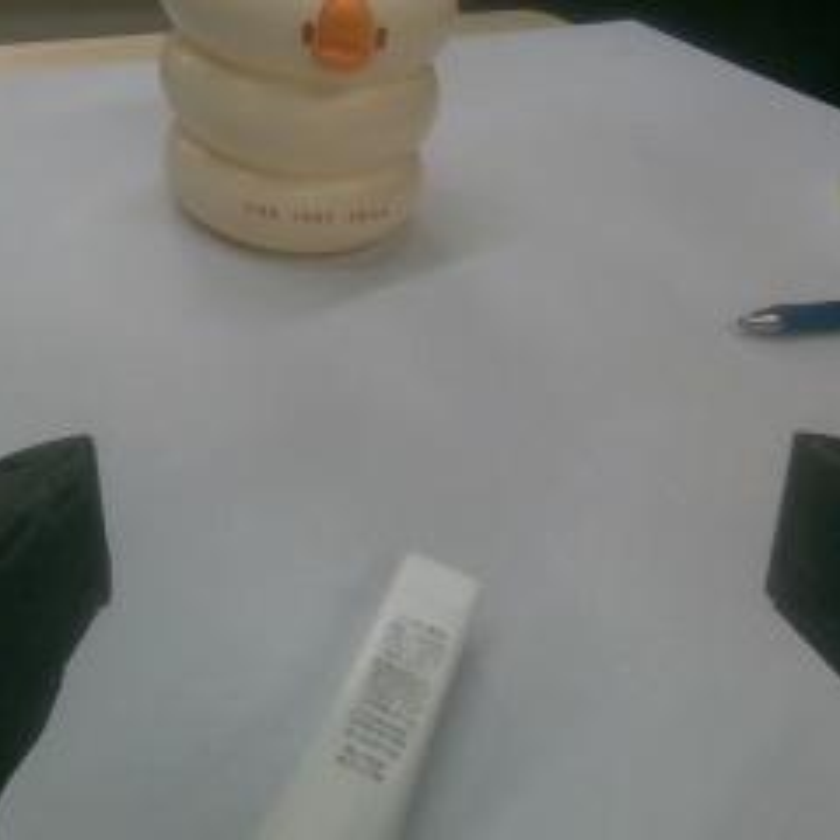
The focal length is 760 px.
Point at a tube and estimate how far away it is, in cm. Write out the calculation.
Location: (383, 698)
Endpoints: (338, 694), (427, 742)
Size in the image = sqrt((427 - 338)**2 + (742 - 694)**2) = 101 px
Real size ~ 2.0 cm
Distance from the camera = focal length * real size / size in the image = 760 * 2.0 / 101 = 15.0 cm
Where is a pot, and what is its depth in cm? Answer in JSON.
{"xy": [302, 148], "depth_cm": 25.2}
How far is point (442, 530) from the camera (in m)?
0.203
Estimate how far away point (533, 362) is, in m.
0.263
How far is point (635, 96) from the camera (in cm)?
48.4
